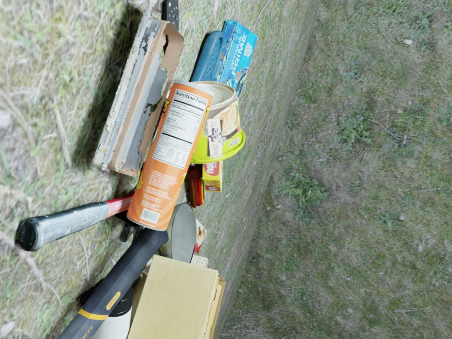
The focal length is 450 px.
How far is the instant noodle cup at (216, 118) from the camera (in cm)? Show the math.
Edges: (204, 81), (220, 161)
Actual size parallel to the image plane ~ 13.7 cm
Size in pixels = sqrt((220 - 204)**2 + (161 - 81)**2) = 82 px
Depth = focal length * actual size / size in pixels = 450 * 13.7 / 82 = 75.2 cm
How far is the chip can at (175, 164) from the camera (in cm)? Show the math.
Edges: (195, 84), (145, 227)
Actual size parallel to the image plane ~ 22.0 cm
Size in pixels = sqrt((195 - 145)**2 + (227 - 84)**2) = 151 px
Depth = focal length * actual size / size in pixels = 450 * 22.0 / 151 = 65.6 cm
